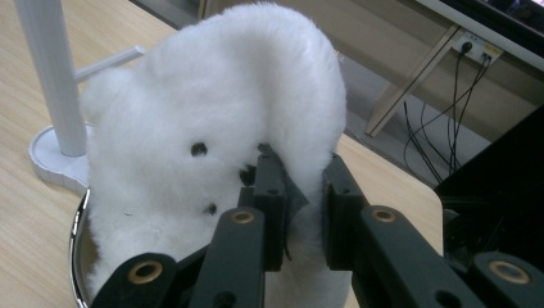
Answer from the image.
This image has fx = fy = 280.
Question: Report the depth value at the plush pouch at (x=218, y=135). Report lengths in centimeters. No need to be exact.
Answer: 11cm

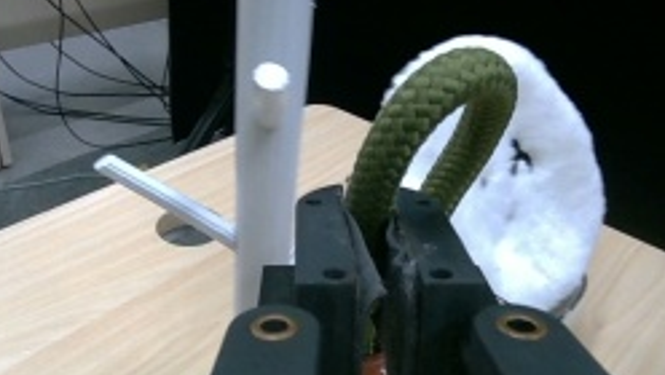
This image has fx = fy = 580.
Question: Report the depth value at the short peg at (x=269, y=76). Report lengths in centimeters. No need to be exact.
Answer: 12cm

